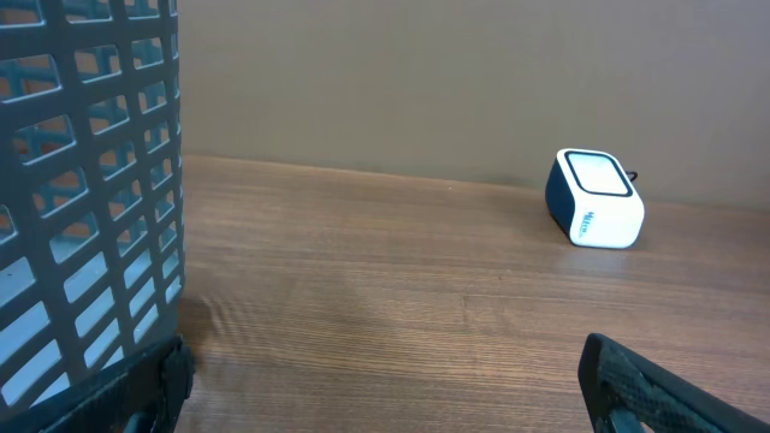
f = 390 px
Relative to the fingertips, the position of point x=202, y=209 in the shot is higher.
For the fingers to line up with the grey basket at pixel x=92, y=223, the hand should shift 5 inches left.
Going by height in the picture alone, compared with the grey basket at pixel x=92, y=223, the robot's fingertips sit lower.
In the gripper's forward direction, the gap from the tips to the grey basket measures 4 inches.
